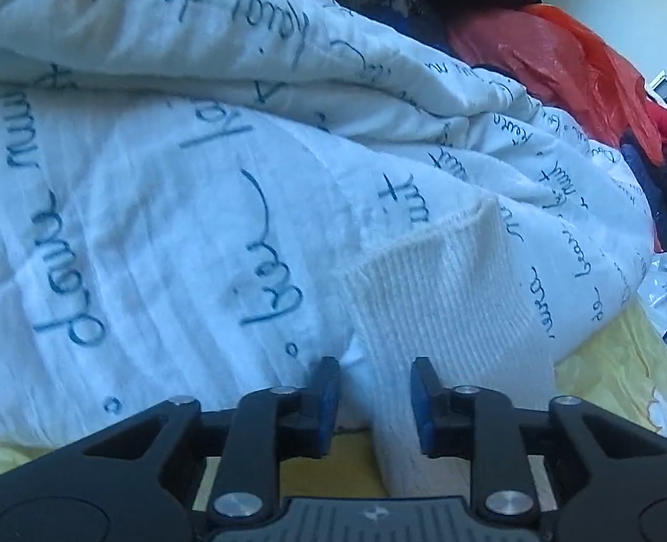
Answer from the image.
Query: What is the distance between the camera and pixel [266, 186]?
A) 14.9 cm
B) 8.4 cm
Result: A
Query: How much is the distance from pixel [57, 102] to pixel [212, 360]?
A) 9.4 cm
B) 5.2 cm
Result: A
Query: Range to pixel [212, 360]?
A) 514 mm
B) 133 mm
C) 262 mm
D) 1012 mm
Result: B
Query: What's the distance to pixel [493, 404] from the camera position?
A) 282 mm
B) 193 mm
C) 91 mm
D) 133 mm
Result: C
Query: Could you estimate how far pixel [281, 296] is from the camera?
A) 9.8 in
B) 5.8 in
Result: B
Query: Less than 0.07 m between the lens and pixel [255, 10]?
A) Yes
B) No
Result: B
